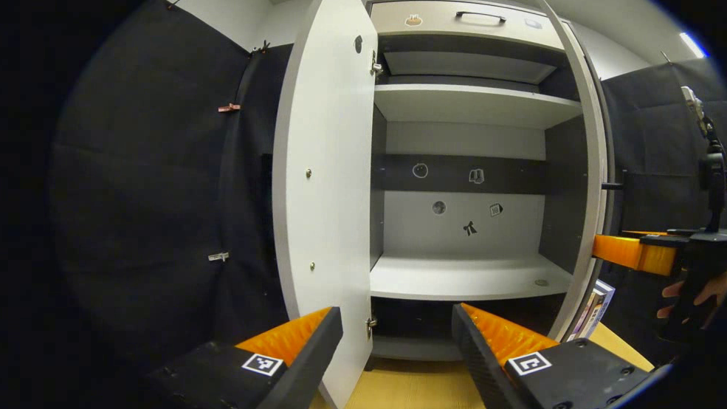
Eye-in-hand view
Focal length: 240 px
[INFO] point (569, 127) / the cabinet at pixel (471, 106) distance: 27.4 centimeters
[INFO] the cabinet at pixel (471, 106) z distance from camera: 46.6 centimeters
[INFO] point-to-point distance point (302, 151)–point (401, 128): 53.3 centimeters
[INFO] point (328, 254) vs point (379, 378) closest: point (328, 254)
